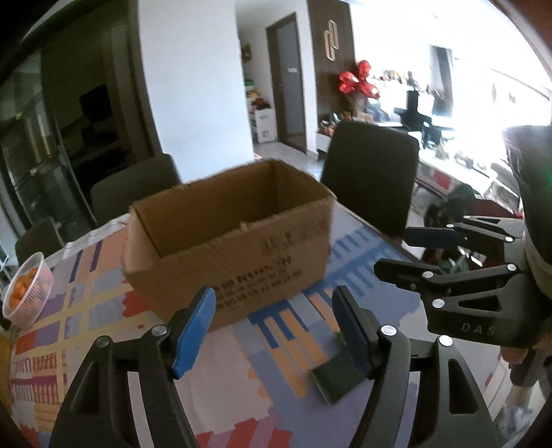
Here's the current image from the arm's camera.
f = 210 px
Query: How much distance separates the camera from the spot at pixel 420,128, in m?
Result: About 2.581 m
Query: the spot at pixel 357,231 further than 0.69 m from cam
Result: No
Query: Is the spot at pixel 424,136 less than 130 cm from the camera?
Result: No
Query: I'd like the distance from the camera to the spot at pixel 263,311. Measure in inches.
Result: About 11.3 in
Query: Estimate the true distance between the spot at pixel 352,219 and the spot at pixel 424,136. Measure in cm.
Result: About 361.7 cm
